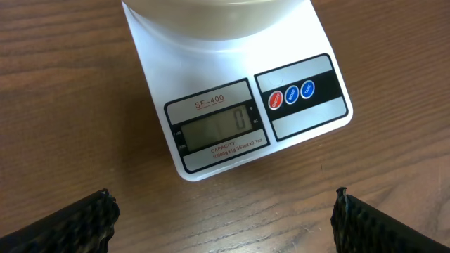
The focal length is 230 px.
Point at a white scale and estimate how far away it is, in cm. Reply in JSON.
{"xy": [249, 92], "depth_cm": 17.5}
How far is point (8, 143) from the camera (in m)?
0.17
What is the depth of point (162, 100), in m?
0.17
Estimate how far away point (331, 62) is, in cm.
18.4
